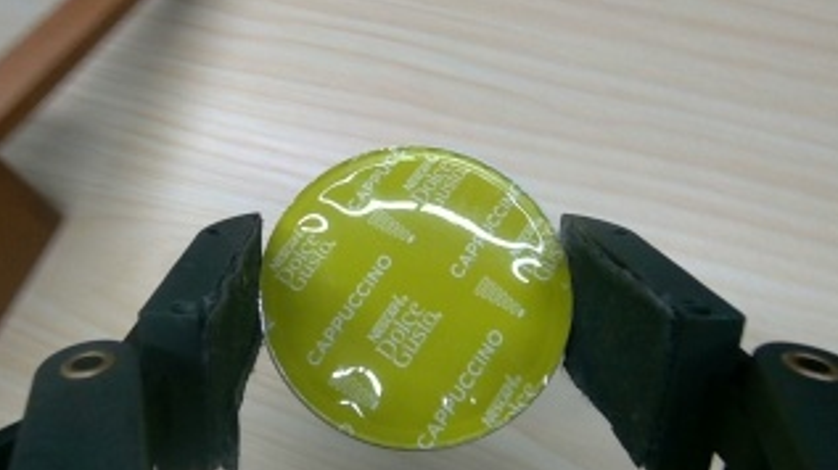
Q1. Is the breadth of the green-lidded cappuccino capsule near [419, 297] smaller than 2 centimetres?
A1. No

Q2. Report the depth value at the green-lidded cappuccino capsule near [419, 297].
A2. 8.8 centimetres

